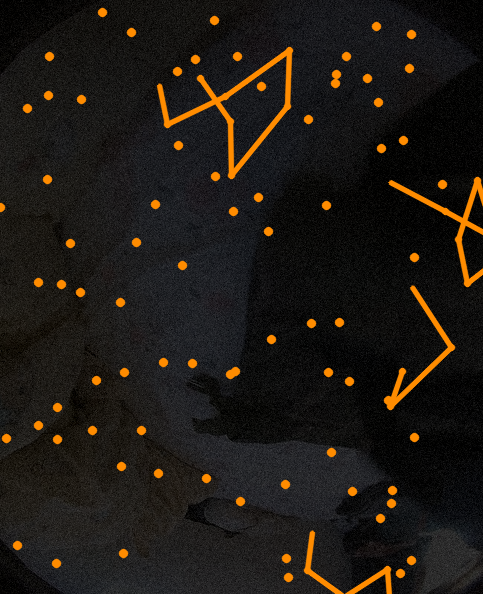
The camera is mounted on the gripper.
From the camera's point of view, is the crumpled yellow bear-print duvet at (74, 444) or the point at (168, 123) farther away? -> the crumpled yellow bear-print duvet at (74, 444)
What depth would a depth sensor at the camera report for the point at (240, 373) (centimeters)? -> 17.3 cm
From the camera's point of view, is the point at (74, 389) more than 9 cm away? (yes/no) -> yes
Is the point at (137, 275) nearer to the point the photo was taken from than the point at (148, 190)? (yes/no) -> no
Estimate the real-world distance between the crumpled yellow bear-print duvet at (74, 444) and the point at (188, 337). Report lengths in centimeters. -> 17.9 cm
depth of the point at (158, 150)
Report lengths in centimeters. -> 10.4 cm
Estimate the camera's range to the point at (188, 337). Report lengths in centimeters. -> 17.9 cm
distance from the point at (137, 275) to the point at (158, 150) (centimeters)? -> 9.1 cm
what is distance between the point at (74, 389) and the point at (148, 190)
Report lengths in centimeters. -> 27.1 cm
